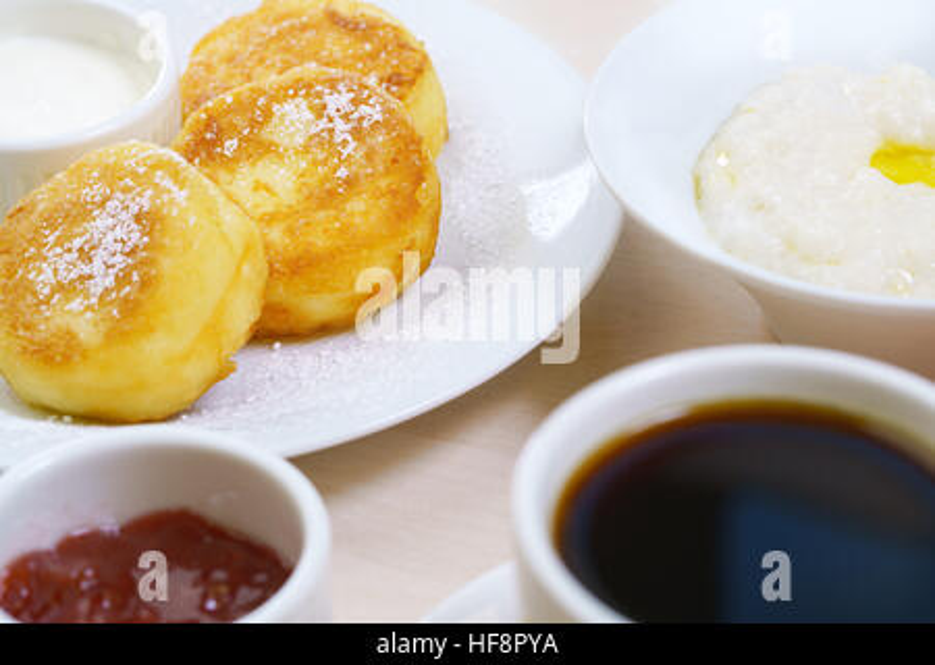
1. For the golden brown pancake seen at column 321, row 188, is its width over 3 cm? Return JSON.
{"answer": true}
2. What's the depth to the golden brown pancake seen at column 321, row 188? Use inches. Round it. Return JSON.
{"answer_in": 19}
